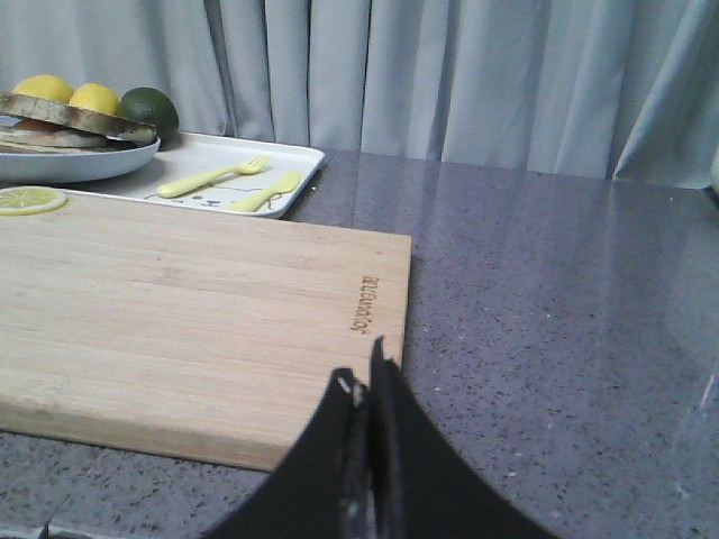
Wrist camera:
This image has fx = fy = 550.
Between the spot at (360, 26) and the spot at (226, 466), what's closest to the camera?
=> the spot at (226, 466)
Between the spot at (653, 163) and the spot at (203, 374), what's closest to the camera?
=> the spot at (203, 374)
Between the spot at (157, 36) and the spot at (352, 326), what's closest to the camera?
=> the spot at (352, 326)
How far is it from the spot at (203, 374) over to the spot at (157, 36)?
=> about 0.633 meters
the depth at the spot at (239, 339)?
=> about 0.273 meters
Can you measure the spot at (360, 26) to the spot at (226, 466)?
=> about 0.607 meters
